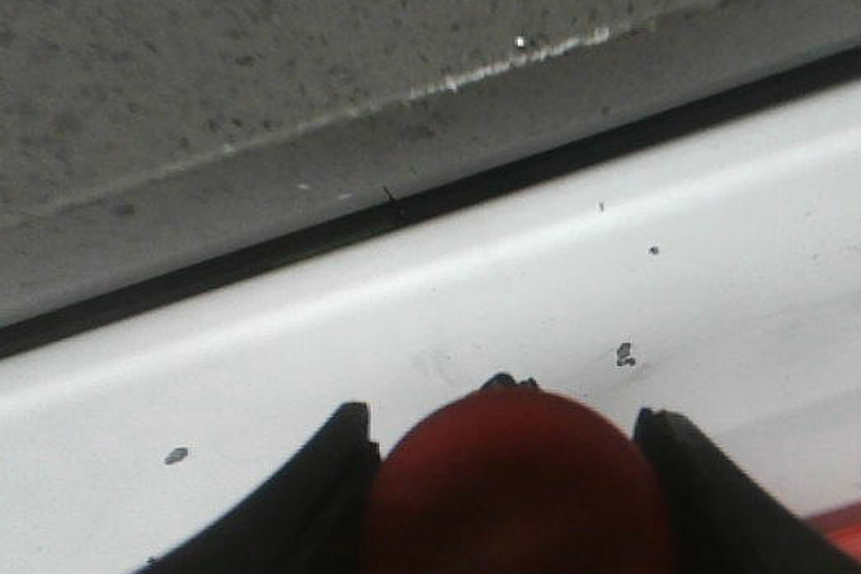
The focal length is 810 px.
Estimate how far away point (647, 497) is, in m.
0.099
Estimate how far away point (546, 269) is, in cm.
26.4
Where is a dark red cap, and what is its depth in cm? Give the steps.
Pixel: (518, 543)
Edge pixels: (362, 546), (670, 546)
Size in the image = 670 - 362 = 308 px
Actual size: about 3.7 cm
Distance from the camera = focal length * actual size / size in the image = 810 * 3.7 / 308 = 9.7 cm
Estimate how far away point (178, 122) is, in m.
0.179
